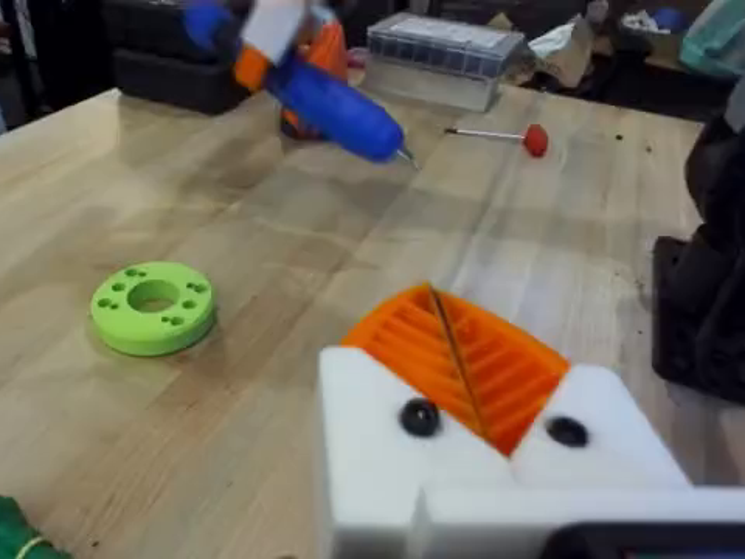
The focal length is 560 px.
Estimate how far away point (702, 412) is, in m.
0.377
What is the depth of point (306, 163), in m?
0.640
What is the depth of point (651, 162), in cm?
69.1
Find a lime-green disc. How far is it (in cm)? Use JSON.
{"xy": [154, 297], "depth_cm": 43.3}
